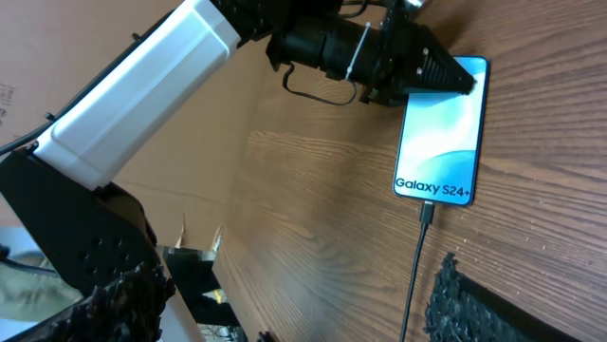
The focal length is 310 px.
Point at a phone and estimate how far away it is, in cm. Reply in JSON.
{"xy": [437, 161], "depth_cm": 32.8}
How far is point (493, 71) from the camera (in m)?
0.316
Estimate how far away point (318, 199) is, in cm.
53.1
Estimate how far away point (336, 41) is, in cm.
30.4
